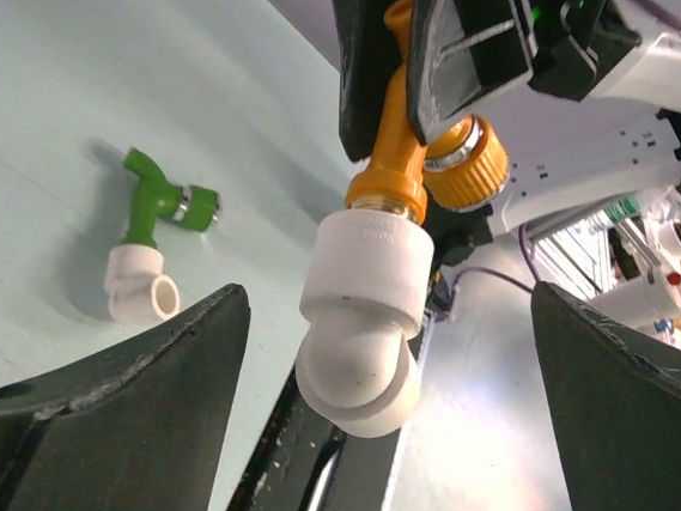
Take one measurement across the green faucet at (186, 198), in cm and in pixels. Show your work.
Real size: about 6.7 cm
Edge pixels: (132, 197), (219, 200)
Size in pixels = sqrt((219 - 132)^2 + (200 - 197)^2) = 87 px
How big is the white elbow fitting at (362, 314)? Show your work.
Real size: about 6.4 cm
Edge pixels: (351, 433), (373, 211)
Size in pixels = sqrt((373 - 351)^2 + (433 - 211)^2) = 223 px
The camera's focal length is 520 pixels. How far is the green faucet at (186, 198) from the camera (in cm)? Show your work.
Depth = focal length * real size / size in pixels = 520 * 6.7 / 87 = 40.0 cm
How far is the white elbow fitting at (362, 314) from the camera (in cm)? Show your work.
Depth = focal length * real size / size in pixels = 520 * 6.4 / 223 = 14.9 cm
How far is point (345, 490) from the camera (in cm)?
44.0
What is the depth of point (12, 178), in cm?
37.0
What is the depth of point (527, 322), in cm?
78.9
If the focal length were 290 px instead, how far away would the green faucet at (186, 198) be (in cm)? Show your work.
Depth = focal length * real size / size in pixels = 290 * 6.7 / 87 = 22.3 cm
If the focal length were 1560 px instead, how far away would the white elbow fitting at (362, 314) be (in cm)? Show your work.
Depth = focal length * real size / size in pixels = 1560 * 6.4 / 223 = 44.8 cm
